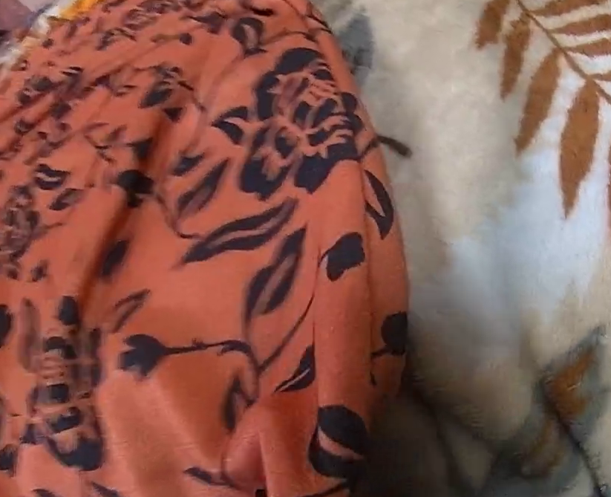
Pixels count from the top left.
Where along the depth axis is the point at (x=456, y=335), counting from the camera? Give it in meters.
0.107 meters

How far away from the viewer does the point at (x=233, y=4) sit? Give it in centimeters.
21.0 centimeters

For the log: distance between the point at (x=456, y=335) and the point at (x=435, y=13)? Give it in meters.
0.132 meters

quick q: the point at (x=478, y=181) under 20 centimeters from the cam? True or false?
true

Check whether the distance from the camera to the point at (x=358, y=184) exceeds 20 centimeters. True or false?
false

